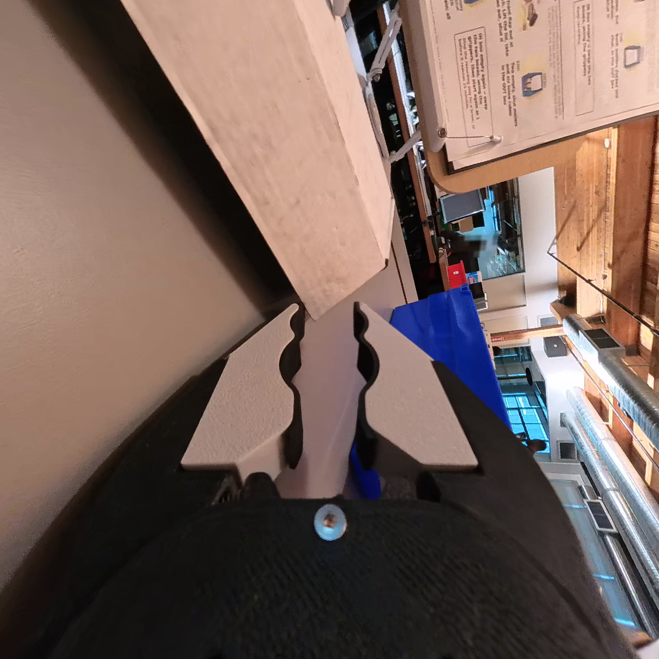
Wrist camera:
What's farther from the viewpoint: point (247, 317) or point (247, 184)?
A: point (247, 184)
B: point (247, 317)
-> B
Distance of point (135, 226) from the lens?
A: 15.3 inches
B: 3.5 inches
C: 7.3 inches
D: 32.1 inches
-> B
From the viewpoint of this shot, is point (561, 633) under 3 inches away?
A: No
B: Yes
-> B
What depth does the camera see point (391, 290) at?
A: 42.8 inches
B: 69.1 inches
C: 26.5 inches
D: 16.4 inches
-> D
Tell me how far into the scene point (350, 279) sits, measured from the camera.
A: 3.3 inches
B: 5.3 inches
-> B
